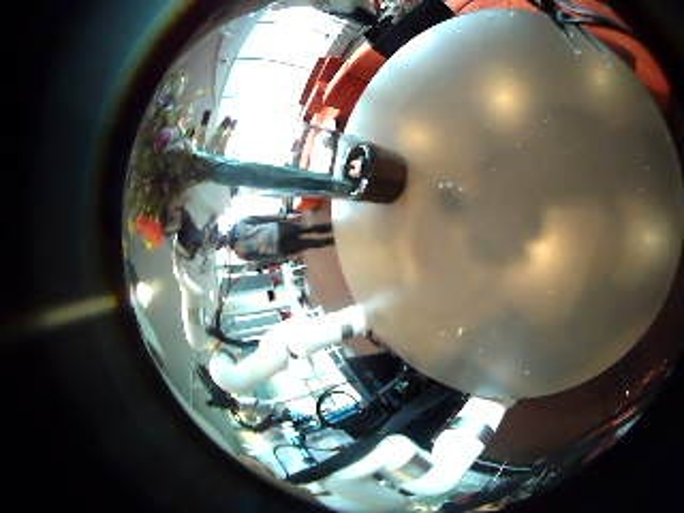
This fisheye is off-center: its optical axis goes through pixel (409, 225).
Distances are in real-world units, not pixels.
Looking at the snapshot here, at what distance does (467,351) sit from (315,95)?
277.0cm

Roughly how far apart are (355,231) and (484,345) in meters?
0.407

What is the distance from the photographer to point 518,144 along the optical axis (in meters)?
0.174

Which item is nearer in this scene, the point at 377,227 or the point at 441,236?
the point at 441,236

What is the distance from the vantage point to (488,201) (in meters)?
0.209

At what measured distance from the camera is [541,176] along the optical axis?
0.159 meters

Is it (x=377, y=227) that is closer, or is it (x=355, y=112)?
(x=377, y=227)

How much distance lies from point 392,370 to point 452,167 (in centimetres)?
65.4

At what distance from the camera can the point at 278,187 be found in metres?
0.172

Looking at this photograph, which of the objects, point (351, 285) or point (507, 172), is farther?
point (351, 285)

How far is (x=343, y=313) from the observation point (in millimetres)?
444

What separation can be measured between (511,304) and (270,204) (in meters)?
5.029

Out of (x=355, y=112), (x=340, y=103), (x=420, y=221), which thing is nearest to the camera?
(x=420, y=221)

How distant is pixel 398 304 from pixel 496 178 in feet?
1.033

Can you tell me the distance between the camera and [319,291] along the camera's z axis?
298.7cm

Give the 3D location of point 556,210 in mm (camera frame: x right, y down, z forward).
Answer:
(176, -19, 149)

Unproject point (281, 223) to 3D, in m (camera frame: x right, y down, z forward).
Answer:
(-1.419, -0.028, 1.454)

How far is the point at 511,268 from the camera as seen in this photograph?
189 mm

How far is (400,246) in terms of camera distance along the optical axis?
0.327 meters

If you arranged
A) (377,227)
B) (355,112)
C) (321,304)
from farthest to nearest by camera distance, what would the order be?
(321,304) → (355,112) → (377,227)

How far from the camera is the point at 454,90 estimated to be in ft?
0.751

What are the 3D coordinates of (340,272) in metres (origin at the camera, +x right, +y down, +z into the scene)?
(-1.003, 0.671, 2.146)

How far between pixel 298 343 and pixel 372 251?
0.348 metres
